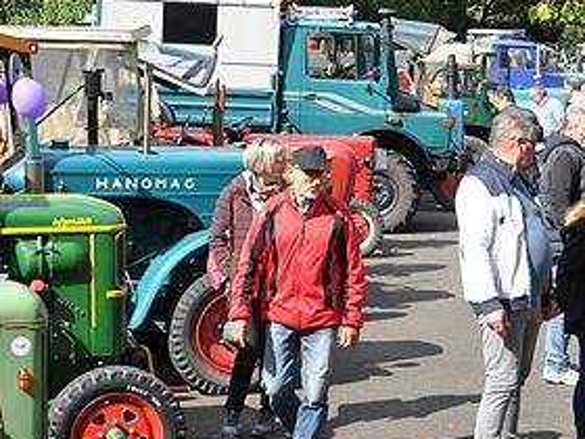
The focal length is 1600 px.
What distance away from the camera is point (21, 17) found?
41607mm

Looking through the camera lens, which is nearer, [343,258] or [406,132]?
[343,258]

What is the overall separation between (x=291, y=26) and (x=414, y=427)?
10.7m

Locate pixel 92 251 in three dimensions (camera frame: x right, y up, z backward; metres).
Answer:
(-1.08, -0.18, -8.84)

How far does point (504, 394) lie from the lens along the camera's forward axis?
755 centimetres

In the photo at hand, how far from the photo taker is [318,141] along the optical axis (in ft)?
48.2

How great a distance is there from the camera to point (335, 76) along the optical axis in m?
19.4

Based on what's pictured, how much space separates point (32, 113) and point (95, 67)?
3548 mm

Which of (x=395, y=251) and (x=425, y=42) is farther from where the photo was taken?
(x=425, y=42)

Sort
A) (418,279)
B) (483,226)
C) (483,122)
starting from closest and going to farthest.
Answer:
(483,226)
(418,279)
(483,122)

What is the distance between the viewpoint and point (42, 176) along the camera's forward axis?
10111mm

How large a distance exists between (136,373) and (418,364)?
367cm

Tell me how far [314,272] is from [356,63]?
1188 cm

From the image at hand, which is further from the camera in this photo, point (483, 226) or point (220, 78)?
point (220, 78)

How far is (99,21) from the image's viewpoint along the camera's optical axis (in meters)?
20.3

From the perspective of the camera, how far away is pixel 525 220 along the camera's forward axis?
759 centimetres

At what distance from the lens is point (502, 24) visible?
56.0 metres

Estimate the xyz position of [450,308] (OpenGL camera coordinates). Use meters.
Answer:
(1.34, -0.76, -13.61)

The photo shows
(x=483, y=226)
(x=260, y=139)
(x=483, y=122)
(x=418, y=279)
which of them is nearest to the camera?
(x=483, y=226)

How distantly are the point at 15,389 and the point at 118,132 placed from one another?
783 cm

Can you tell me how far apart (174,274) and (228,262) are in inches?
51.7

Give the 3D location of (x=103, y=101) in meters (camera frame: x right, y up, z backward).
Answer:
(-1.62, 1.02, -14.00)

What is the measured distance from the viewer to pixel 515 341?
7487 mm
